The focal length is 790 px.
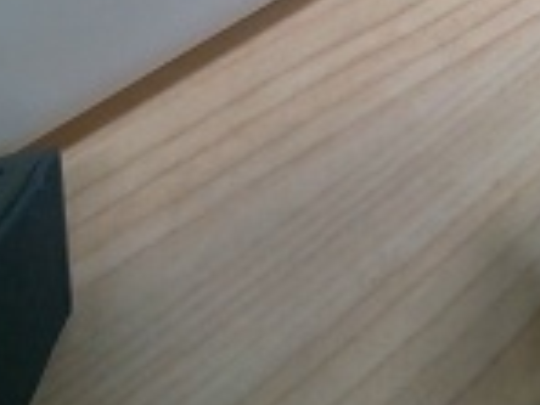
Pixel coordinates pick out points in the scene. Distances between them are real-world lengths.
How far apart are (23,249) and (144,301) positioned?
0.031 m

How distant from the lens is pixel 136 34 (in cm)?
10.7

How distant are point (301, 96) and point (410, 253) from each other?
0.030m

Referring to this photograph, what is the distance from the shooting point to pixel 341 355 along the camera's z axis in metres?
0.105

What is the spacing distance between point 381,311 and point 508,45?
0.051 metres

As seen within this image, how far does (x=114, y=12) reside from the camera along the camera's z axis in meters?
0.098

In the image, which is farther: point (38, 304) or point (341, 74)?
point (341, 74)

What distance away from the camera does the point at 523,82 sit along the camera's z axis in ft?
0.410

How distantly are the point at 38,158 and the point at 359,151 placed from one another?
0.163ft

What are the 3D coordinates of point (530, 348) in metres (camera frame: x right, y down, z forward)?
(0.034, 0.019, 0.106)

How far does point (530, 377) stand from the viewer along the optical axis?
10.4cm

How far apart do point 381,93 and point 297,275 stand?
3.3cm

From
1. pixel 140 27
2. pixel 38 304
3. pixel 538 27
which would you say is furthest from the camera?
pixel 538 27

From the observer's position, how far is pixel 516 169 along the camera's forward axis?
11.8 cm

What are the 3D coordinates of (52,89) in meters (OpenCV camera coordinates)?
(-0.028, -0.015, 0.102)

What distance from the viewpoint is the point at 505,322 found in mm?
108

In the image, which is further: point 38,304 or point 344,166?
point 344,166

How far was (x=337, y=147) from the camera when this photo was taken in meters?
0.119

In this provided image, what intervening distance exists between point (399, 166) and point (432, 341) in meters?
0.026

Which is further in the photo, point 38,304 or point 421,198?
point 421,198

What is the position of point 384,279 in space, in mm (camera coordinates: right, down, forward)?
(16, 10, 110)

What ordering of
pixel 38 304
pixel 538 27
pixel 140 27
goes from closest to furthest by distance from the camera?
pixel 38 304 → pixel 140 27 → pixel 538 27

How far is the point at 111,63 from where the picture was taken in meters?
0.108
